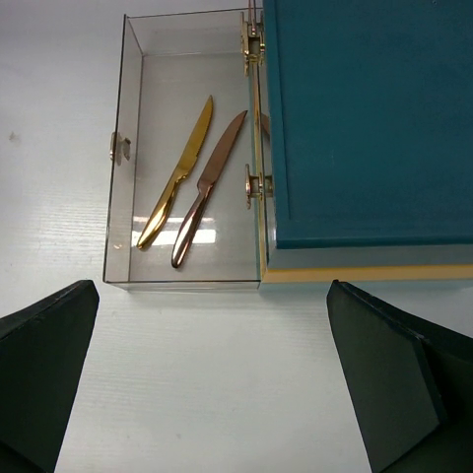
the gold knife at (161,212) left-right relation to gripper: Left.
end effector approach distance the gold knife at (161,212): 24.3 cm.
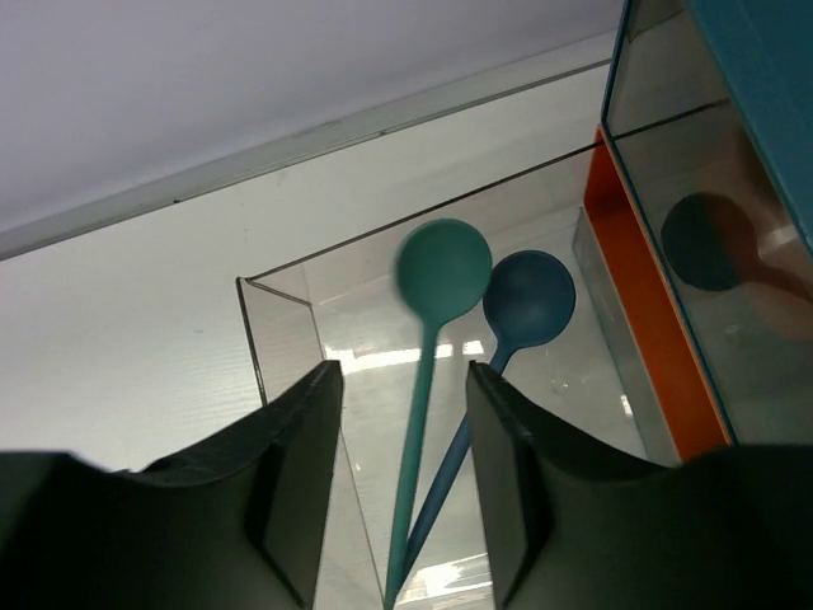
the blue spoon at (529,301) left-right relation to gripper: Right.
end effector approach distance the blue spoon at (529,301): 6.4 cm.
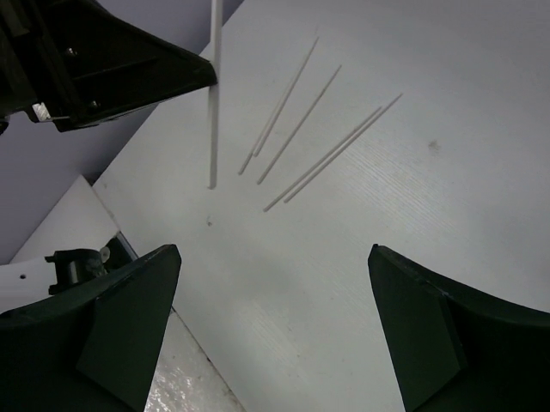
the stick at (262,178) left-right relation to gripper: Left.
end effector approach distance the stick at (262,178): 30.6 cm.
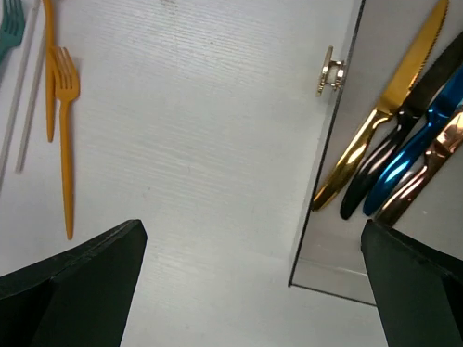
the dark knife at (416,104) left-right relation to gripper: Right.
end effector approach distance the dark knife at (416,104): 17.2 cm.
